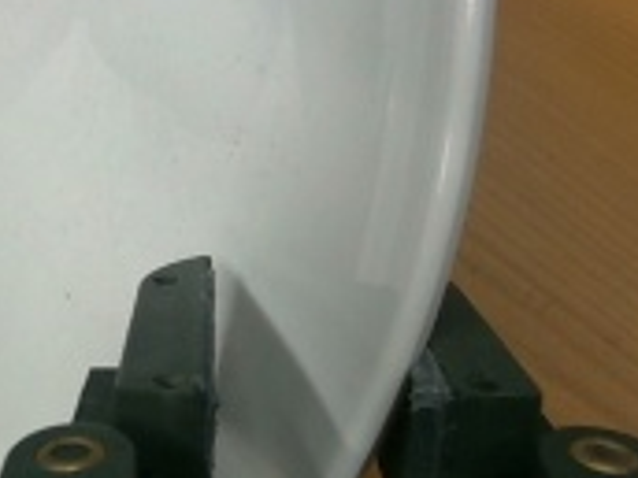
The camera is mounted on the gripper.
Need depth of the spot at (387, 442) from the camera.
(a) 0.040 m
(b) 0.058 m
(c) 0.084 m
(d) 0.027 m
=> (c)
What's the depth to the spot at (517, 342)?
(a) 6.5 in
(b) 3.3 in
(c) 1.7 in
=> (a)
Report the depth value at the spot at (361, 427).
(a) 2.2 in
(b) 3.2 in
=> (b)
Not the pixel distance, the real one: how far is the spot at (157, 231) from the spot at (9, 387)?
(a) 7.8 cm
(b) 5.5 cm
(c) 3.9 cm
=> (b)
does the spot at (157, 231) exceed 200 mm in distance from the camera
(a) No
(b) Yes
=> (a)
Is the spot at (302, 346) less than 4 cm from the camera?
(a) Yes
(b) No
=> (b)
